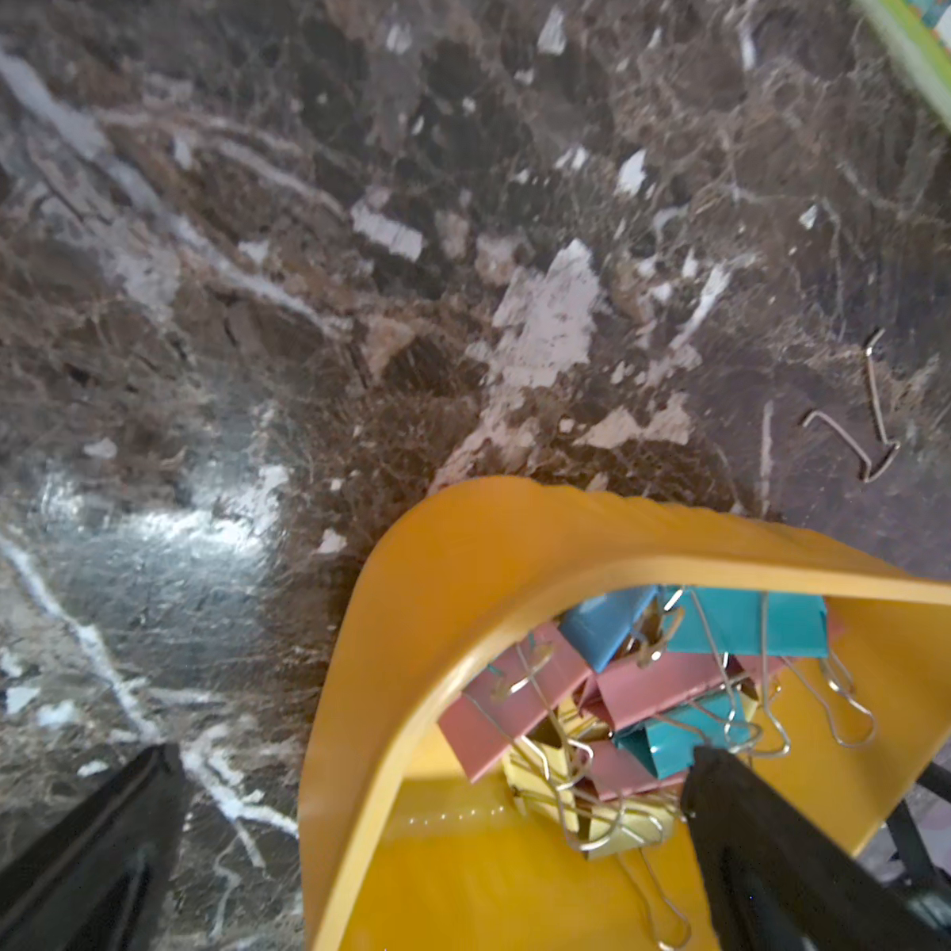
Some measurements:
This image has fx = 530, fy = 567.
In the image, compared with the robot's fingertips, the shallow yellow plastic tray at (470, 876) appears lower.
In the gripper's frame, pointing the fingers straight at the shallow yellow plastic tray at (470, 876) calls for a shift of 1.4 cm to the right and 13.4 cm down.
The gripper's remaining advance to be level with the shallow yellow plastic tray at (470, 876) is 5.5 cm.
